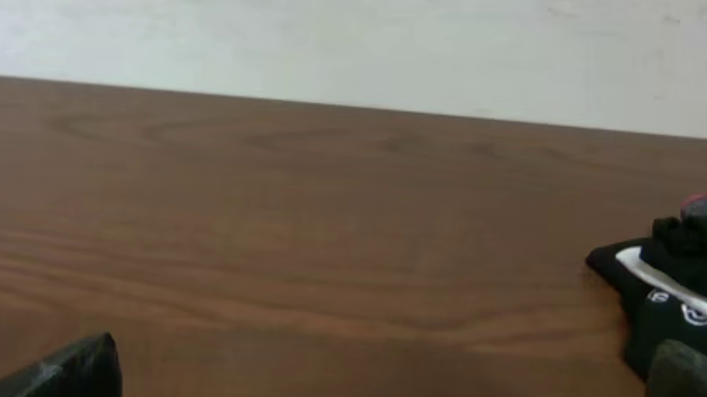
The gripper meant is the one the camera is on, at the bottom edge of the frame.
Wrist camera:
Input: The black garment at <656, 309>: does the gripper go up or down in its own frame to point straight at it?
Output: It's down in the gripper's frame.
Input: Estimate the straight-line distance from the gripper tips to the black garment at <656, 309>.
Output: It's 28cm.
